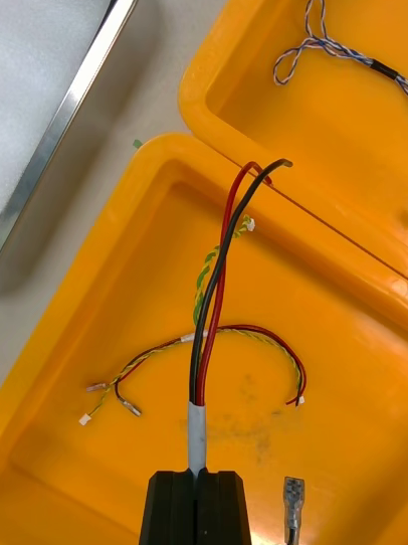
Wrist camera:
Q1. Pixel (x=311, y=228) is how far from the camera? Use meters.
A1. It's roughly 0.229 meters from the lens.

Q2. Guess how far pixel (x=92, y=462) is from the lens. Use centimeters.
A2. Roughly 31.2 centimeters from the viewpoint.

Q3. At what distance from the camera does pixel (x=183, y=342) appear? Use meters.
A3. Somewhere near 0.299 meters.

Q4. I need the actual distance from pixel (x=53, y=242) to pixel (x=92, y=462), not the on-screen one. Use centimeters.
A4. They're about 17.8 centimeters apart.

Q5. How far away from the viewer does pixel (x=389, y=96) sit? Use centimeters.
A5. Depth: 28.1 centimeters.

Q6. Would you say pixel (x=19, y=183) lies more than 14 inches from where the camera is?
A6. No.

